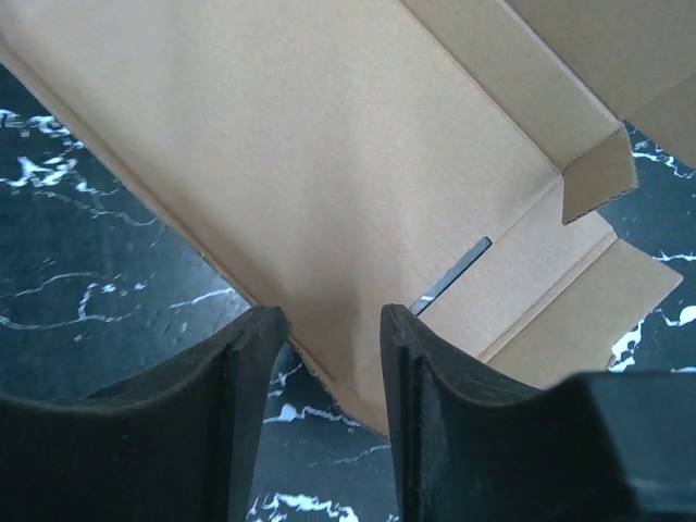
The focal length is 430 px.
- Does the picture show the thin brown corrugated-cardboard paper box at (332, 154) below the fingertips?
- No.
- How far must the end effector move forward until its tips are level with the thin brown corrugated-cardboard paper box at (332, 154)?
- Approx. 6.7cm.
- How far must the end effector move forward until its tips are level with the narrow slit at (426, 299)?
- Approx. 2.1cm.
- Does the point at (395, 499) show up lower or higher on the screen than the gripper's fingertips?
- Lower.
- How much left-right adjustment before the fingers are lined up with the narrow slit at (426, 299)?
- Right: 4.1cm.
